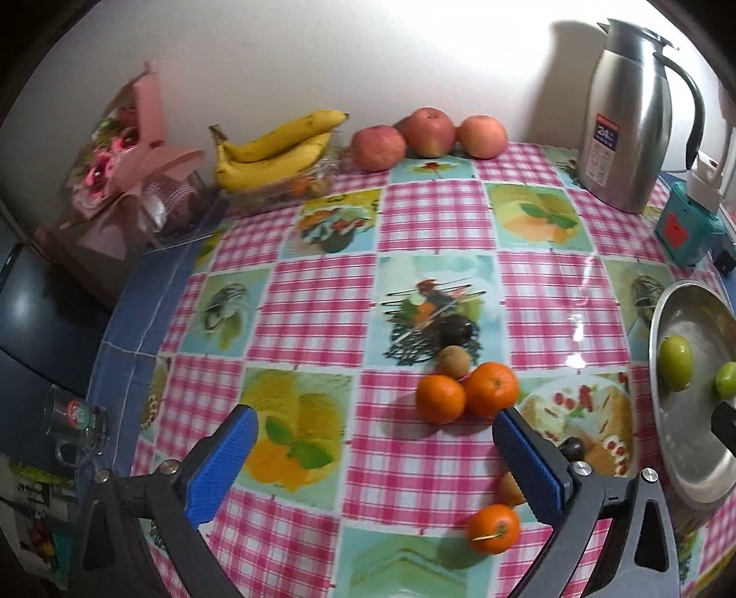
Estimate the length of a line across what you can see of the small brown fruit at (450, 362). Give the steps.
Actual span: about 2.5 cm
Endpoints: (437, 362), (471, 362)
Apparent span = 471 - 437 = 34 px
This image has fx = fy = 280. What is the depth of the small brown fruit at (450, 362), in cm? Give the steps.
Distance from the camera = focal length * actual span / apparent span = 280 * 2.5 / 34 = 20.6 cm
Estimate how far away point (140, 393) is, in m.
0.285
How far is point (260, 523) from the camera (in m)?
0.184
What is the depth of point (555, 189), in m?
0.283
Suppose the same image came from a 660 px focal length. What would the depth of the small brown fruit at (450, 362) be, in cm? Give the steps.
Distance from the camera = focal length * actual span / apparent span = 660 * 2.5 / 34 = 48.5 cm
